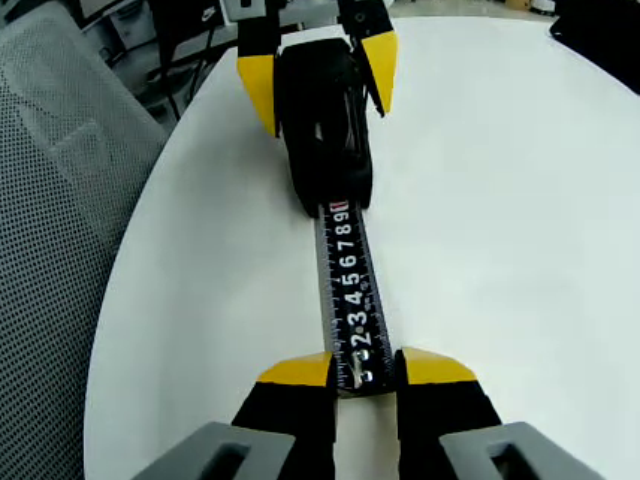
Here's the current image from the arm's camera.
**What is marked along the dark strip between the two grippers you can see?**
White numbers and tick marks

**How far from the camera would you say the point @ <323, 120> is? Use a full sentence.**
The distance between the lens and the point @ <323, 120> is 14.6cm.

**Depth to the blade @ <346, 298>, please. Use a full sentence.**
From where the picture was taken, the blade @ <346, 298> is about 14.0cm away.

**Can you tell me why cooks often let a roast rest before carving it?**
Resting helps the meat keep more of its juices when it is cut.

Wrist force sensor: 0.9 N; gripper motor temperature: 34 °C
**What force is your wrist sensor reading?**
0.9 N

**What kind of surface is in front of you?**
A white tabletop with a curved edge

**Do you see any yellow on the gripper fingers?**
Yes, the gripper fingers have yellow parts.

